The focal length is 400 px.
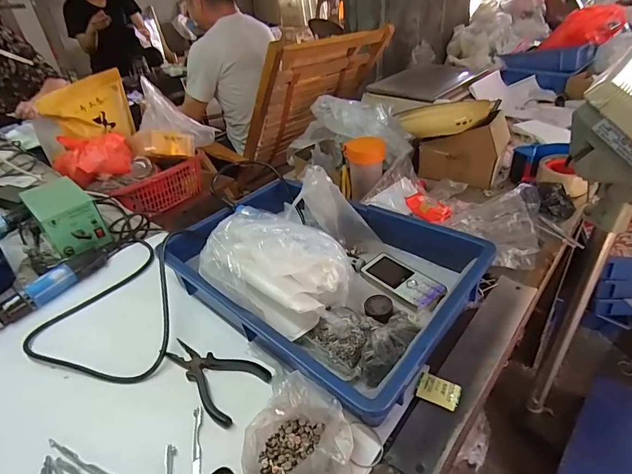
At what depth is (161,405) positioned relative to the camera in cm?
48.1

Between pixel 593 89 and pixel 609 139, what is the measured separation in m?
0.07

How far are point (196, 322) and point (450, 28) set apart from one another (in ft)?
5.39

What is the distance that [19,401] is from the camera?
500mm

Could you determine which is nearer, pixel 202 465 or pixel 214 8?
pixel 202 465

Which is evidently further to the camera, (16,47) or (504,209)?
(16,47)

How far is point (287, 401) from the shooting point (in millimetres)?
410

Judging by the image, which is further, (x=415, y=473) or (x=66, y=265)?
(x=66, y=265)

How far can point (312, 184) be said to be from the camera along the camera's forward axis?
1.893 ft

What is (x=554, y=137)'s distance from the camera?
98.4 centimetres

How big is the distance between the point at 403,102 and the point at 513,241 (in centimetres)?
60.8

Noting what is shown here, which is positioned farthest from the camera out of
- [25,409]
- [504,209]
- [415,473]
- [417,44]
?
[417,44]

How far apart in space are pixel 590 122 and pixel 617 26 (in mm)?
1330

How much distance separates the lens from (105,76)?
1.13m

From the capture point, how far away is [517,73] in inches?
58.17

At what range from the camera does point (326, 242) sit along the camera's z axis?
0.53 meters

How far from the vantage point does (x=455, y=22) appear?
1.66 meters

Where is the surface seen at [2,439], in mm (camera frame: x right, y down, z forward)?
(-361, 234, 464)

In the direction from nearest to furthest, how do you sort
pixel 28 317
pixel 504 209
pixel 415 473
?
pixel 415 473, pixel 28 317, pixel 504 209

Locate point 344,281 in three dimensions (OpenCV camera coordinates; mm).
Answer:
(37, 57, 512)

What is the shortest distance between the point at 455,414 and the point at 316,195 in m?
0.33

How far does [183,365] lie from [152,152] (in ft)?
2.09

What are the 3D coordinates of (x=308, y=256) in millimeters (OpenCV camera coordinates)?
(-9, 25, 518)
